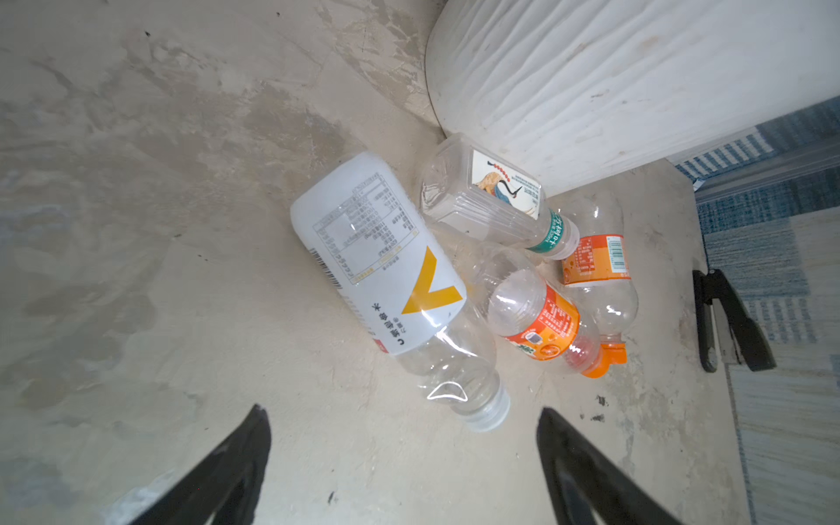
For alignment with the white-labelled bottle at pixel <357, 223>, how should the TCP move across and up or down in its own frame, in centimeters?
2.2 centimeters left, 3.3 centimeters up
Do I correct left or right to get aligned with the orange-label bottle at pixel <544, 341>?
right
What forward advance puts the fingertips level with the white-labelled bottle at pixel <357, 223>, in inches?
3.2 inches
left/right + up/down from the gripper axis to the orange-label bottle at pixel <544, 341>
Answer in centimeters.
10.8 centimeters right, 6.7 centimeters down
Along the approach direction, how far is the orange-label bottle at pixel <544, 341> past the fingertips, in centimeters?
10.7 centimeters
